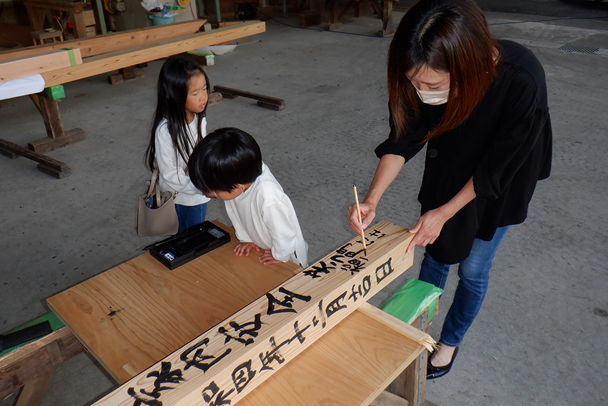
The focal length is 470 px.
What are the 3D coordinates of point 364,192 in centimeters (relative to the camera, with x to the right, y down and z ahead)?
(44, -8, 341)

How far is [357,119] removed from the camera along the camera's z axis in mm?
4652

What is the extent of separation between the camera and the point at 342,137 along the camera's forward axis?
14.0 ft

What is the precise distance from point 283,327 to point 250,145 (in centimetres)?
69

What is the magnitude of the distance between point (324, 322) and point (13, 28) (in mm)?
7986

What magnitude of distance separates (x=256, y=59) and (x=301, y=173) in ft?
11.7

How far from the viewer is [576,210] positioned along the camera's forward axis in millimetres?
3082

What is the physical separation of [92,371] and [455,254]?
1614 mm

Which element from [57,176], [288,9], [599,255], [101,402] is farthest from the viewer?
[288,9]

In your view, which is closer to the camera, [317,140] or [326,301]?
[326,301]

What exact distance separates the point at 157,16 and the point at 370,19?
4485 millimetres

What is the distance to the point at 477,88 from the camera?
45.8 inches

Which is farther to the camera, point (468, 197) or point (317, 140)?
point (317, 140)

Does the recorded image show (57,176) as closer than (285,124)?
Yes

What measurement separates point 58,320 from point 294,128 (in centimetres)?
314

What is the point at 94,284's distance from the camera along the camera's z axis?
1.45 metres

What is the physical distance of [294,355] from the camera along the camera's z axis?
1.16 m

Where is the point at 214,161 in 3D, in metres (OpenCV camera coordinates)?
(-0.29, -0.13, 1.51)

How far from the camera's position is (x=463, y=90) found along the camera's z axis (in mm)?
1152

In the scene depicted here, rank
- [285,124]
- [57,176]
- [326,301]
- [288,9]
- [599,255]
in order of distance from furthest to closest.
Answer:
[288,9]
[285,124]
[57,176]
[599,255]
[326,301]

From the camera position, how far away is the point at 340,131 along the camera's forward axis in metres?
4.39

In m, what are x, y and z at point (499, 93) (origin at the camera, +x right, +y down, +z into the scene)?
(0.53, -0.30, 1.27)

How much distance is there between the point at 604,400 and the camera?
1831 millimetres
